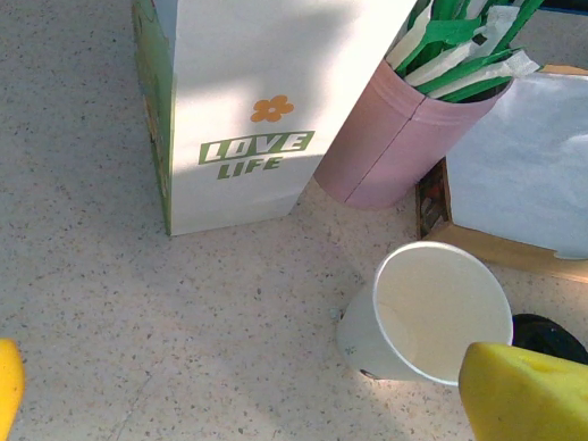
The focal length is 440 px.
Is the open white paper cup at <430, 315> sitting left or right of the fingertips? right
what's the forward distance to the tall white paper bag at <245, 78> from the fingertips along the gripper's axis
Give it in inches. 6.1 in
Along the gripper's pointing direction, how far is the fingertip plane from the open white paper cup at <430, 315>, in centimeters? 19.6 cm
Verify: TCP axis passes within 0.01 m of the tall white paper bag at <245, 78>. no
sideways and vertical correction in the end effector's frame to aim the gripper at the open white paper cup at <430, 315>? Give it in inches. 5.7 in right, 6.2 in down
